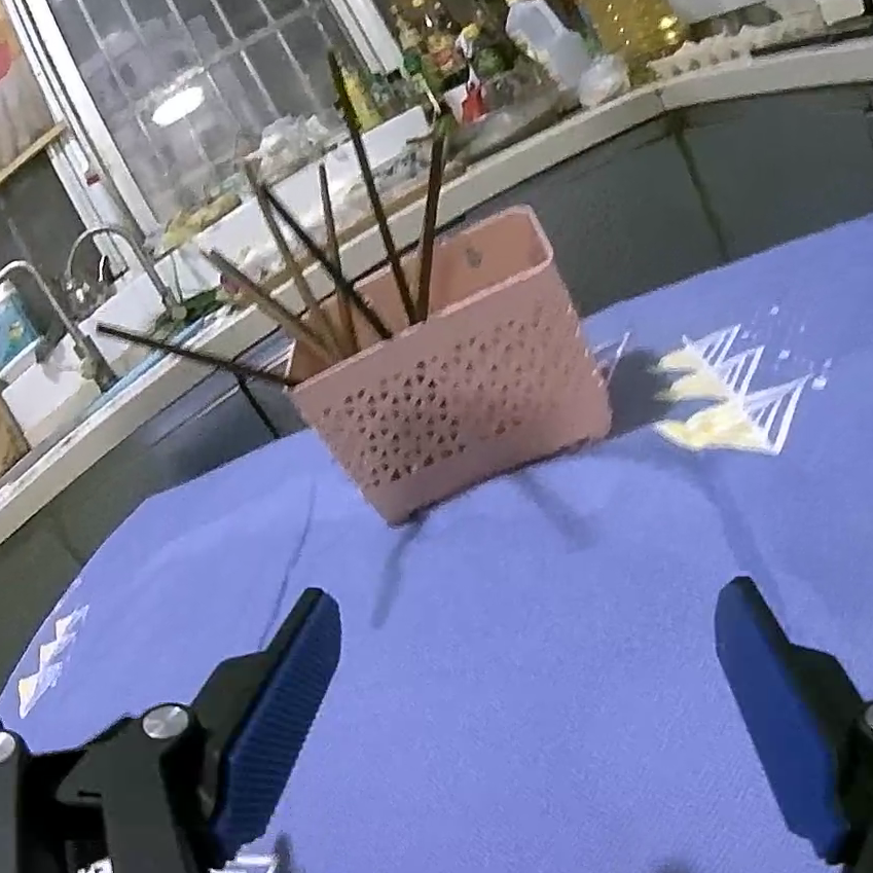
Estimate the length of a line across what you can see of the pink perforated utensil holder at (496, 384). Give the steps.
Actual size ≈ 15.7 cm
Opposite edges: (310, 425), (576, 313)
Size in the image = √((576 − 310)² + (425 − 313)²) = 289 px
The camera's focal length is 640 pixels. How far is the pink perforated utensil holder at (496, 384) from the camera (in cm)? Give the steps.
Distance = focal length × actual size / size in the image = 640 × 15.7 / 289 = 34.8 cm
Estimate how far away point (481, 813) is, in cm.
19.7
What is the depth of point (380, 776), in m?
0.227
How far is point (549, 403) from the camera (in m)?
0.343
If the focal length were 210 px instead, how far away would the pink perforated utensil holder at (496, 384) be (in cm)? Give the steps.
Distance = focal length × actual size / size in the image = 210 × 15.7 / 289 = 11.4 cm
